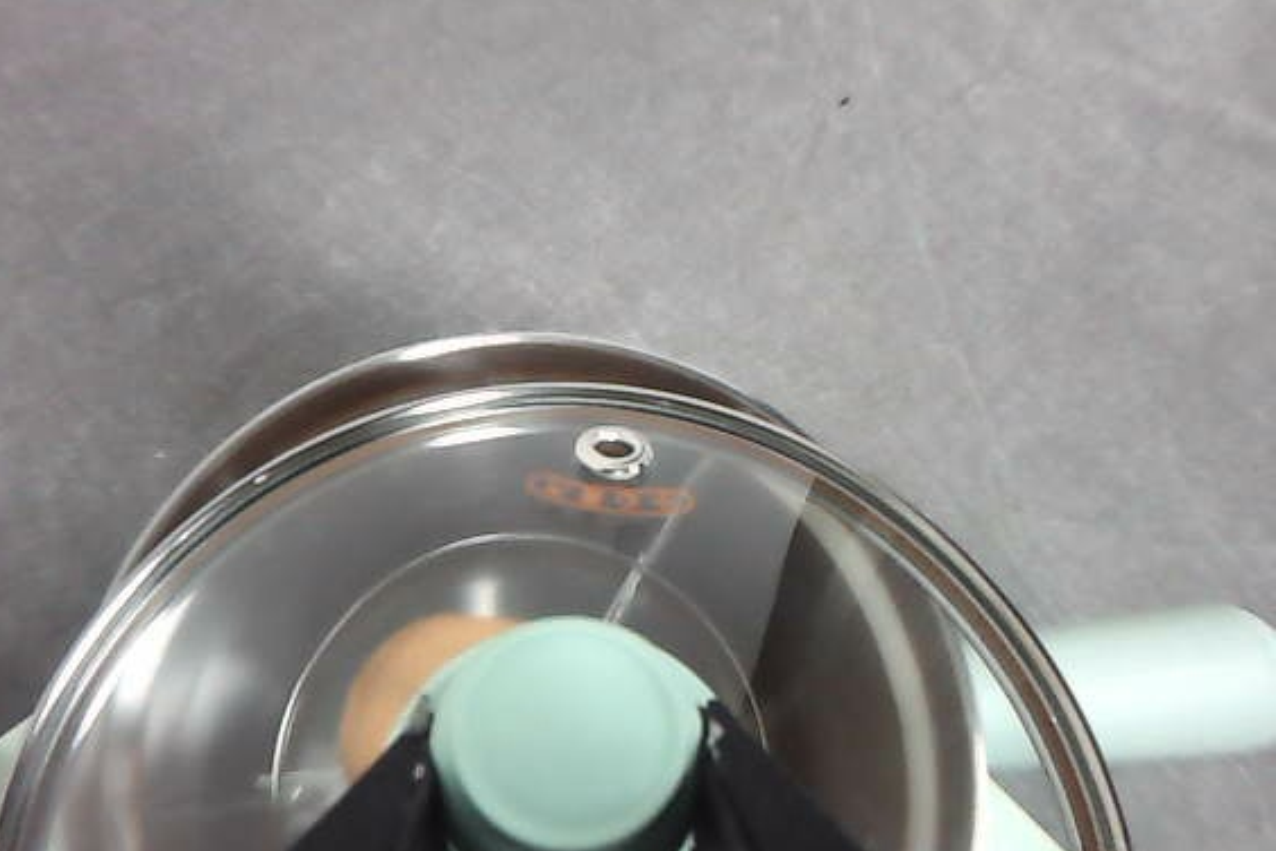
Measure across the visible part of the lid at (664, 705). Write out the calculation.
Actual size ≈ 15.5 cm
Edge pixels: (41, 705), (1068, 705)
Size in the image = 1068 − 41 = 1027 px
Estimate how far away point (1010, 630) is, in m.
0.165
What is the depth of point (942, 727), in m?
0.163
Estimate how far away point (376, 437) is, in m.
0.176
